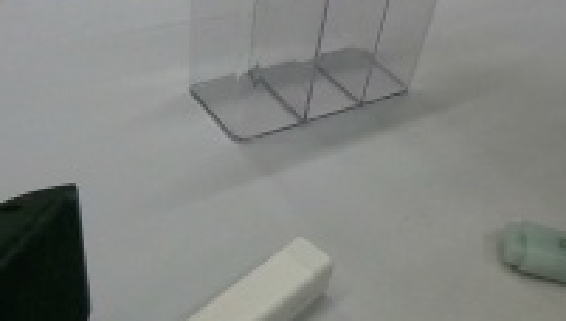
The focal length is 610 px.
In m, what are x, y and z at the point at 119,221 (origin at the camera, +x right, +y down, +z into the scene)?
(-0.071, 0.026, 0.269)

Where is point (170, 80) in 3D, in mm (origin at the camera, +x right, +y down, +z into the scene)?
(-65, -47, 359)

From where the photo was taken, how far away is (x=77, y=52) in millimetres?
369

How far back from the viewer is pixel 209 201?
0.937ft

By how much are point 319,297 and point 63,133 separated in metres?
0.155

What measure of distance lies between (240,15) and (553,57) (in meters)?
0.273

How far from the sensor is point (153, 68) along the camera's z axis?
36.6cm

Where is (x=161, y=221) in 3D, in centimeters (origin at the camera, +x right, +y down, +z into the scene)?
(-5.3, 2.7, 27.2)

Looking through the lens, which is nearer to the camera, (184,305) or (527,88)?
(184,305)

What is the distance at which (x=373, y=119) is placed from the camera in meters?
0.354

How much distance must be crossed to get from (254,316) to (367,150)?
141 millimetres

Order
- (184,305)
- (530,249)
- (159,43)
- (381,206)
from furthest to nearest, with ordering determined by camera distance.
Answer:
(159,43) → (381,206) → (530,249) → (184,305)

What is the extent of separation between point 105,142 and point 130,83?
5.6cm

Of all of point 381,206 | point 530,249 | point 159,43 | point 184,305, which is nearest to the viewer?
point 184,305

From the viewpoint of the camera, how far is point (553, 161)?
345 millimetres

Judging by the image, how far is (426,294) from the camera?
0.847 feet

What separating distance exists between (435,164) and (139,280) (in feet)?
0.551

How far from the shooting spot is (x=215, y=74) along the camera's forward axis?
320mm

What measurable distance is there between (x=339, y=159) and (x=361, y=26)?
70 millimetres

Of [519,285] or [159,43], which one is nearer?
[519,285]

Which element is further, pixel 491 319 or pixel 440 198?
pixel 440 198

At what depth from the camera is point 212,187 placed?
0.294 meters

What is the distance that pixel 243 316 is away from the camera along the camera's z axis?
21.4 cm
